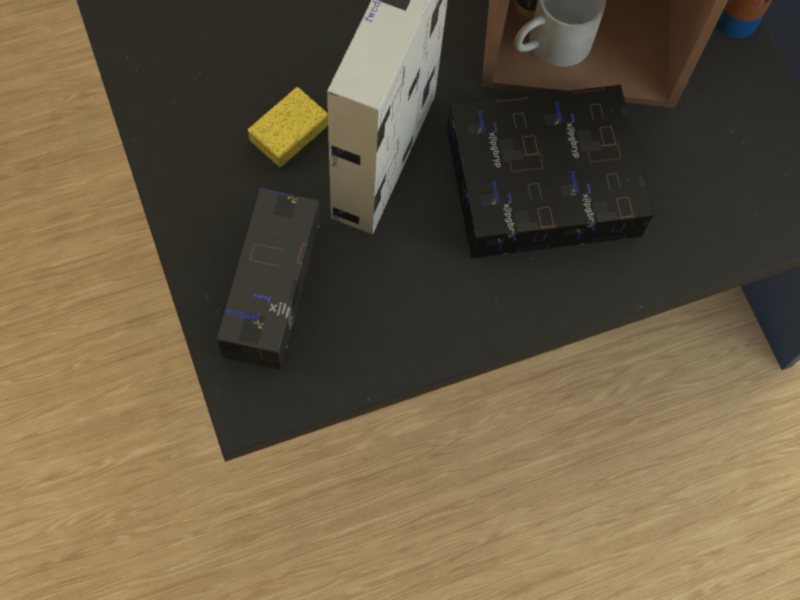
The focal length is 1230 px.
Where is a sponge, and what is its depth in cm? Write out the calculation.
Position in the image: (288, 128)
Endpoints: (261, 152), (316, 103)
Size in pixels = √((316 − 261)² + (152 − 103)²) = 74 px
Actual size ≈ 9.1 cm
Depth = focal length × actual size ÷ size in pixels = 1230 × 9.1 ÷ 74 = 151.3 cm
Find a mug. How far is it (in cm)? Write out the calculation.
Position in the image: (560, 36)
Endpoints: (534, 17), (594, 37)
Size in pixels = √((594 − 534)² + (37 − 17)²) = 63 px
Actual size ≈ 8.2 cm
Depth = focal length × actual size ÷ size in pixels = 1230 × 8.2 ÷ 63 = 160.1 cm
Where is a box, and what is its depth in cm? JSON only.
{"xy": [381, 104], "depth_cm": 121.8}
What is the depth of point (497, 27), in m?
1.450
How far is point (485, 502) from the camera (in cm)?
202.4
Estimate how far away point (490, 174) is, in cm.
146.1
